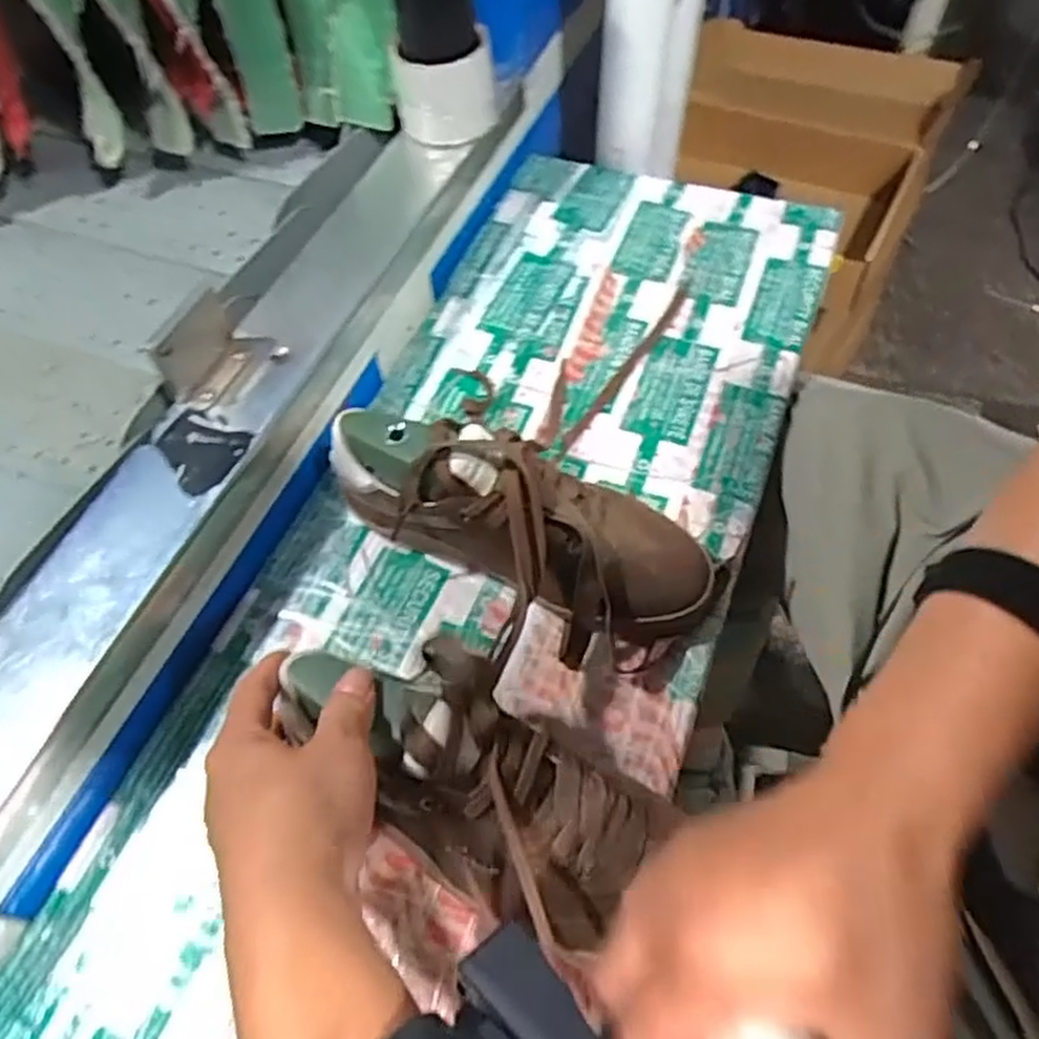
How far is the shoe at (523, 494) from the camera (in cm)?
51.5
